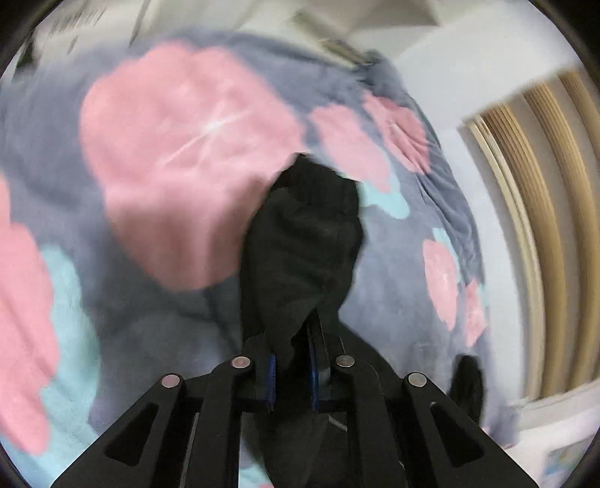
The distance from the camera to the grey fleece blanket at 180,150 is 17 cm.
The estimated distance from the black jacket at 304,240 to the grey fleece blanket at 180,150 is 14 cm.
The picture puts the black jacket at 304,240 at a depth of 14 cm.
